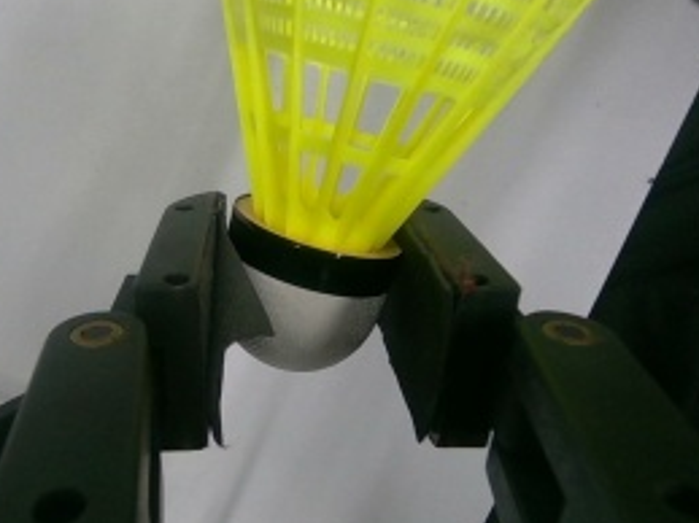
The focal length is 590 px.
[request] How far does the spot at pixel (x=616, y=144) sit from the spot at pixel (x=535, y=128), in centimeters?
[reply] Close to 3.7 cm.
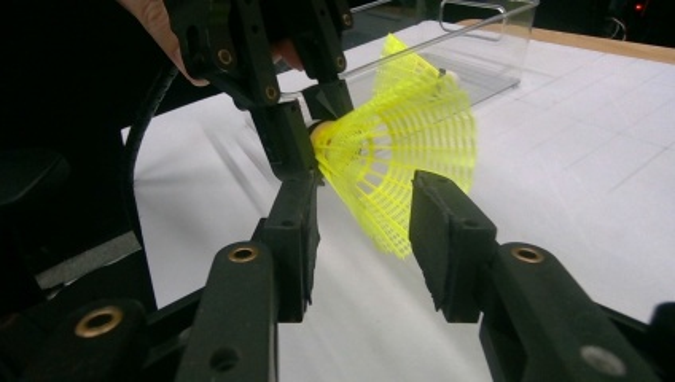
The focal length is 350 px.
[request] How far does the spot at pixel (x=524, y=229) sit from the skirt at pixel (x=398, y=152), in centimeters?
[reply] Close to 11.6 cm.
